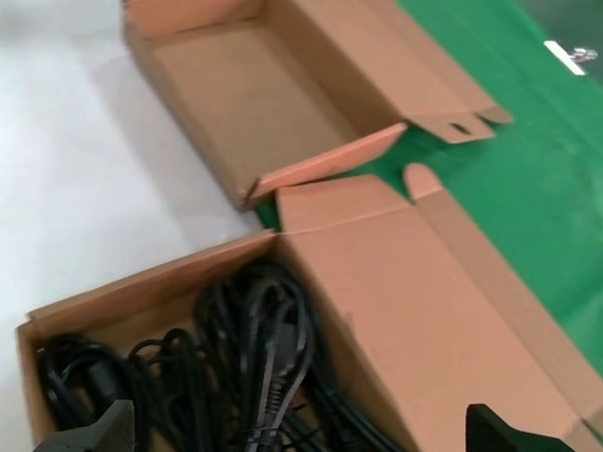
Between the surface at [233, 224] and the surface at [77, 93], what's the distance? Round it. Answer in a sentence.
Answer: The distance of the surface at [233, 224] from the surface at [77, 93] is about 21 centimeters.
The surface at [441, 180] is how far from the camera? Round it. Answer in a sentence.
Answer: The surface at [441, 180] appears at a camera distance of 51 centimeters.
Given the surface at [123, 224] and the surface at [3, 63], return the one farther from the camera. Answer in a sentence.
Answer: As for the surface at [123, 224] and the surface at [3, 63], the farther away is the surface at [3, 63].
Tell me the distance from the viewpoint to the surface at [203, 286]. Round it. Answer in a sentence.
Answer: The camera sees the surface at [203, 286] at a depth of 36 centimeters.
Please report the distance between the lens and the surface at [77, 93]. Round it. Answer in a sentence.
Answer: The distance between the camera and the surface at [77, 93] comes out to 45 centimeters.
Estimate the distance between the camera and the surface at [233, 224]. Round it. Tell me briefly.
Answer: The surface at [233, 224] sits 42 centimeters from the camera.
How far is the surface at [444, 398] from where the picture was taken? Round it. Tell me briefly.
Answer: The surface at [444, 398] sits 35 centimeters from the camera.
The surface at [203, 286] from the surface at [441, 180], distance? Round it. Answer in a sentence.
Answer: The surface at [441, 180] lies at a distance from the surface at [203, 286] of about 28 centimeters.
